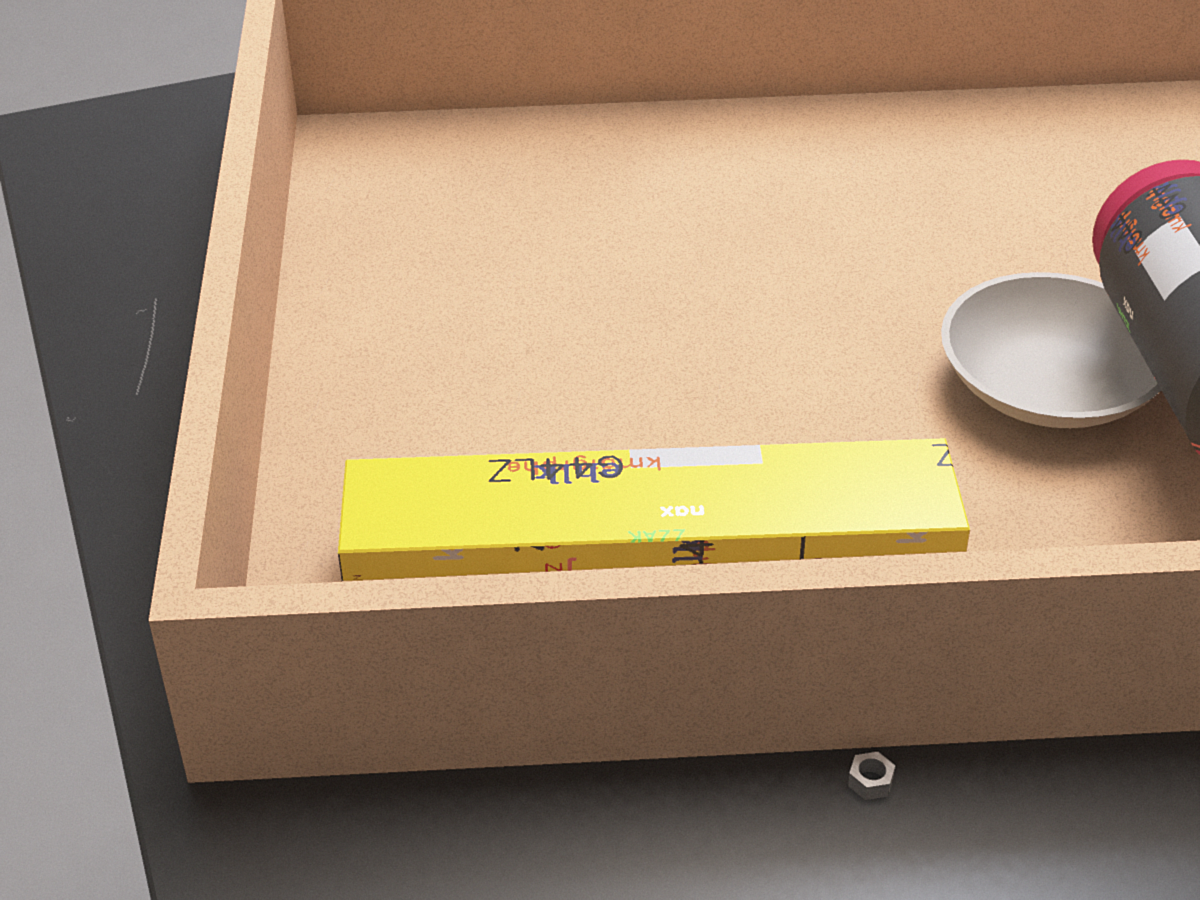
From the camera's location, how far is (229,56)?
2355 millimetres

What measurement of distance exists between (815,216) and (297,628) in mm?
358

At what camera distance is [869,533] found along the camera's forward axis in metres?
0.632

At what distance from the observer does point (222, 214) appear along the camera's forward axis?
2.329ft

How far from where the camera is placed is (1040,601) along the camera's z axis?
1.884 ft

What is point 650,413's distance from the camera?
2.408ft

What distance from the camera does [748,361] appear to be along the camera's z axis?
2.483 ft

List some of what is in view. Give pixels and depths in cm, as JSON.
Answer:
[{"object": "nut", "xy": [874, 766], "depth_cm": 60.6}]

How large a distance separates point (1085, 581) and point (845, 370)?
0.201 metres

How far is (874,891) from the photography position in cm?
57.5

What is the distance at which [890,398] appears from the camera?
2.426 feet

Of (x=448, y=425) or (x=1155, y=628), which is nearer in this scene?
(x=1155, y=628)

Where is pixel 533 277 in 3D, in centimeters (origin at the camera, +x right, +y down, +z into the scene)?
(-2.8, -7.2, 79.9)

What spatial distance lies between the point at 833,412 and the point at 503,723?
207 millimetres

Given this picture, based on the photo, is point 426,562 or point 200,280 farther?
point 200,280

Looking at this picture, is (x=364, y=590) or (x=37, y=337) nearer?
(x=364, y=590)

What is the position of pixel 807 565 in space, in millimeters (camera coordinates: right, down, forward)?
(62, 34, 572)

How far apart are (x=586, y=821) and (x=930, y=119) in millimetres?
426
